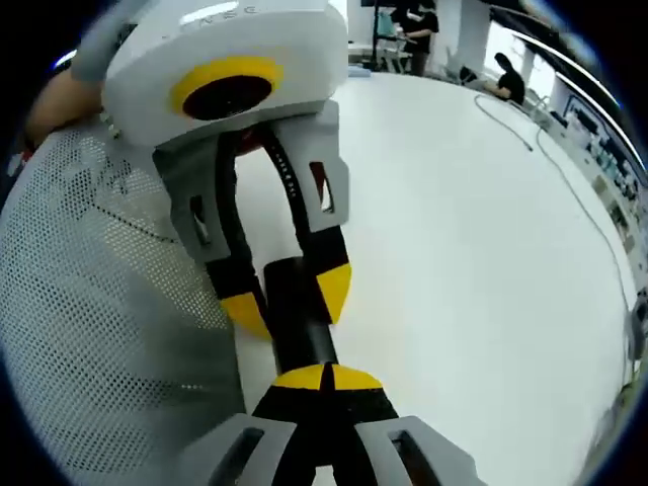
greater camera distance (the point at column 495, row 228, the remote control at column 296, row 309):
The point at column 495, row 228
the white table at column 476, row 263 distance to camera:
16.0 centimetres
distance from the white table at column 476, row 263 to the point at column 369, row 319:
11.4 centimetres
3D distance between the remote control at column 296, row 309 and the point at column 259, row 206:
12.1 centimetres
